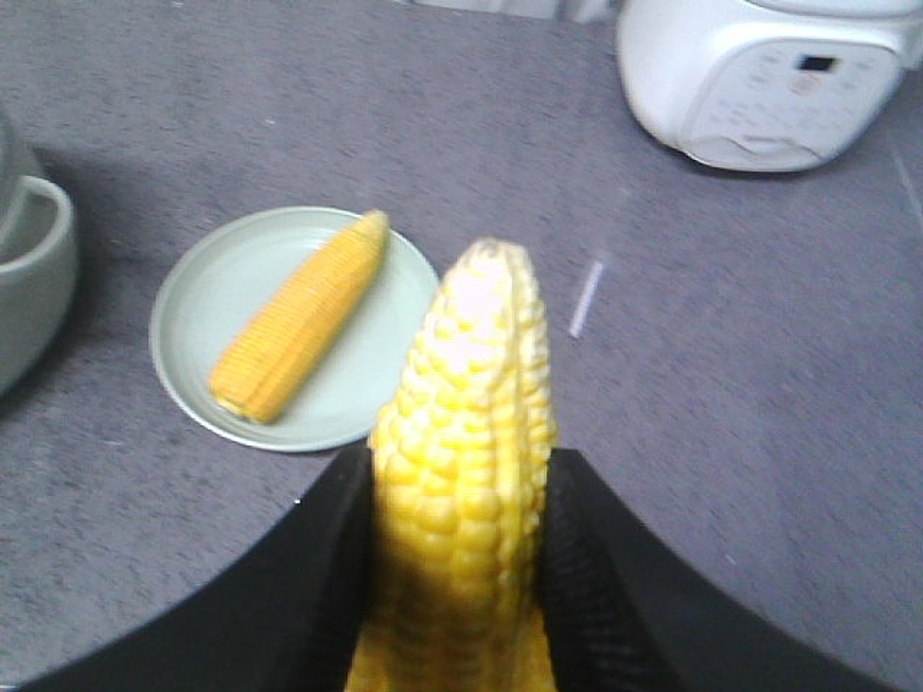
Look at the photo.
Along the direction of approach, how far does the cob at (264, 366) lie ahead of the tips? Roughly is fine. Answer in a sentence. Answer: The fingertips would draw even with the cob at (264, 366) after a forward move of 290 mm.
From where this photo was taken, how far away is the green plate at (235, 267)? Roughly is fine. Answer in a sentence. Answer: Seen from the camera, the green plate at (235, 267) lies at a depth of 504 mm.
In this picture, the cob at (264, 366) is left of the gripper or right? Answer in a sentence. Answer: Measured against the claw, the cob at (264, 366) lies left.
